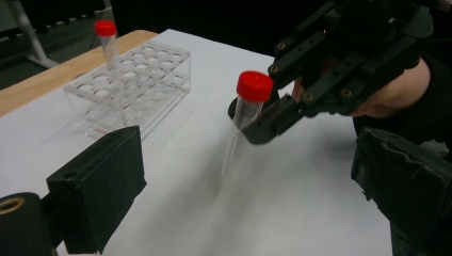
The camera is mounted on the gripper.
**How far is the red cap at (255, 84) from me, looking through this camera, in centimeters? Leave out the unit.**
13.3

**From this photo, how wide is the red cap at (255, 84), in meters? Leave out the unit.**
0.020

